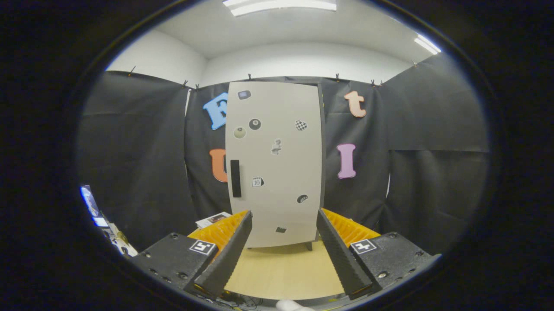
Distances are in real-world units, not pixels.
Point x=166, y=152 lies at a distance from point x=339, y=163 of about 140.3 centimetres.
Seen from the camera, point x=194, y=116 lies at a depth of 106.9 centimetres.
Point x=356, y=200 appears at a camera distance of 106.7 centimetres.
